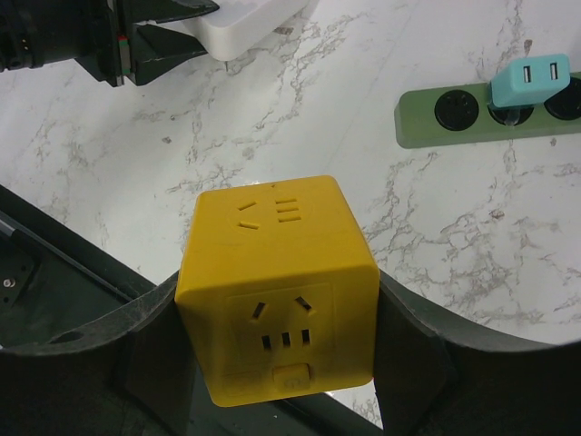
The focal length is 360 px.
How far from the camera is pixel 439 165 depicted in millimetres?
337

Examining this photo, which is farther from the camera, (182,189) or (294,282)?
(182,189)

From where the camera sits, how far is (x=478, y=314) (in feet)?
1.063

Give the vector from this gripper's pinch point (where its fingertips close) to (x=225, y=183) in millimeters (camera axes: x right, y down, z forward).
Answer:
(-64, -57, 220)

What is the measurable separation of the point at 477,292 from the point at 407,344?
28.0cm

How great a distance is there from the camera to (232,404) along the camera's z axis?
12.1 centimetres

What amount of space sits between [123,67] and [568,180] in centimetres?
39.5

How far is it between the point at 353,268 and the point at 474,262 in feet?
0.905

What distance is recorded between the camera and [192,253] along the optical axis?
11.0 cm

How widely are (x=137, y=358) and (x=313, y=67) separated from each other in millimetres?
344

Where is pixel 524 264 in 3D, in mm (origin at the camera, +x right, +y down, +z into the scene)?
(215, 42, 321)

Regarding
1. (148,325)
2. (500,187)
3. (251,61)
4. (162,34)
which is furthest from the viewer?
(251,61)

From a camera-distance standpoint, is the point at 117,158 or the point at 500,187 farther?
the point at 117,158

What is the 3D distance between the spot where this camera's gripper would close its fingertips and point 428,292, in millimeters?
231

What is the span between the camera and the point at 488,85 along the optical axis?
304mm

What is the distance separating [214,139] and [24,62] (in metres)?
0.170

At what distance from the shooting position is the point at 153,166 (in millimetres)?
382

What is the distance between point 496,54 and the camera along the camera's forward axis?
1.103 ft

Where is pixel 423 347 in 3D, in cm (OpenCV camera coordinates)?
(2.9, 2.8, 7.7)

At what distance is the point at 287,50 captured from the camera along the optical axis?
1.206ft

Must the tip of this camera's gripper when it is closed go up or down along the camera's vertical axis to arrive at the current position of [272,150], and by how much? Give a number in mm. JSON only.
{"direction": "up", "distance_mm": 91}

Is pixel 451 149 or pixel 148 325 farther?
pixel 451 149

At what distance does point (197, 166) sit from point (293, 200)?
265 millimetres

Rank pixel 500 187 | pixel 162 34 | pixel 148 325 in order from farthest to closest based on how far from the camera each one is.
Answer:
pixel 500 187 → pixel 162 34 → pixel 148 325

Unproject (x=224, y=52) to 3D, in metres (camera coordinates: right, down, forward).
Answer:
(-0.059, -0.152, 0.323)

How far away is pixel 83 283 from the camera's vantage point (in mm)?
385

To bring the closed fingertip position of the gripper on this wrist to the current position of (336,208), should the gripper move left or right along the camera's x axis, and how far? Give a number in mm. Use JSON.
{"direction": "right", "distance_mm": 19}
